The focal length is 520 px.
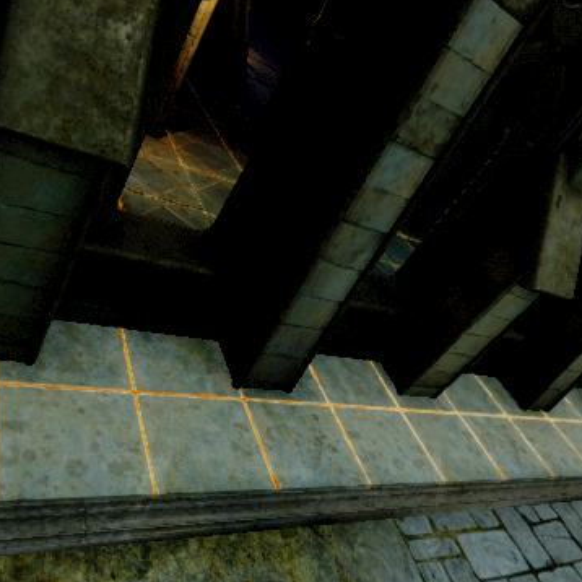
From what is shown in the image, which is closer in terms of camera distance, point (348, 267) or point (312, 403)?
point (348, 267)

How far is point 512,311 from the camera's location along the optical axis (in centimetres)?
617

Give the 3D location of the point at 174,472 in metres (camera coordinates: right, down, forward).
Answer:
(-0.91, 1.41, 3.93)

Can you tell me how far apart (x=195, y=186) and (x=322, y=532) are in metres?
4.31

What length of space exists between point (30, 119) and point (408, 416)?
5.23 meters

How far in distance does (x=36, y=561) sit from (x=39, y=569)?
6 centimetres

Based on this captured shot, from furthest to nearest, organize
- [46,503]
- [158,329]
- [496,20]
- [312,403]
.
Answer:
[312,403] > [158,329] > [496,20] > [46,503]

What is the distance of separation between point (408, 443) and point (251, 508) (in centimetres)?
230

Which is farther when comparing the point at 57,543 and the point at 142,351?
the point at 142,351

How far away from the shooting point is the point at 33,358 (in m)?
3.87

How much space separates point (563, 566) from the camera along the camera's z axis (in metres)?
6.27

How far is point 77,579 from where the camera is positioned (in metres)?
3.23

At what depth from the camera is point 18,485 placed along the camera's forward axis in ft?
10.4

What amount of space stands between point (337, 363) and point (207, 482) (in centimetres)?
272

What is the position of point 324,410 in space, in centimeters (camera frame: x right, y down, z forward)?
(32, 126, 555)

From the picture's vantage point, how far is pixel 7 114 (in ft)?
8.13

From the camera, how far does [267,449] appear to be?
4.66 meters

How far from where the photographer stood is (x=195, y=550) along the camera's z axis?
12.7 feet

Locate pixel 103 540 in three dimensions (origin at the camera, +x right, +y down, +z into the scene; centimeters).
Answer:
(-133, 176, 350)

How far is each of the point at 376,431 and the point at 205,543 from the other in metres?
2.43

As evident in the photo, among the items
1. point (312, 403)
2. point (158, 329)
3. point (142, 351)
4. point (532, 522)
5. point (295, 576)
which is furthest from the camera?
point (532, 522)

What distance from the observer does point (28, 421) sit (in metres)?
3.54

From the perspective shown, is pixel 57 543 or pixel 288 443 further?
pixel 288 443
